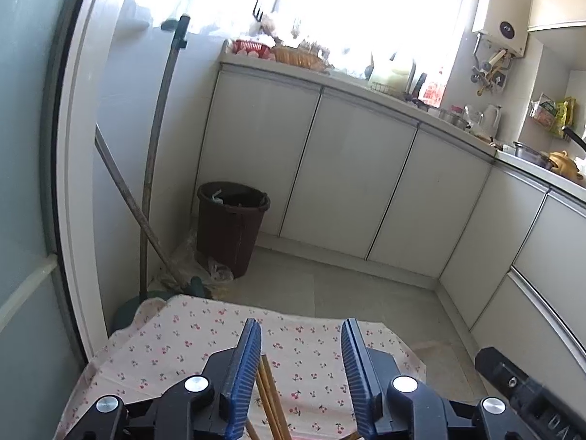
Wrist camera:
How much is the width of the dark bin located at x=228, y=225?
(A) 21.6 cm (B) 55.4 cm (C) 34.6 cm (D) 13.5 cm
(A)
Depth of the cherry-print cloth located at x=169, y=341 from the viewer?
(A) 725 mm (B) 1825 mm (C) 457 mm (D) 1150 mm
(C)
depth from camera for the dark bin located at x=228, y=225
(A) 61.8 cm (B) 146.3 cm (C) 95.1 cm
(C)
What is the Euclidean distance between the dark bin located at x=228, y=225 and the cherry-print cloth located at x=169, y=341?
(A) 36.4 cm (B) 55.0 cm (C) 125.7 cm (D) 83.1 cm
(B)
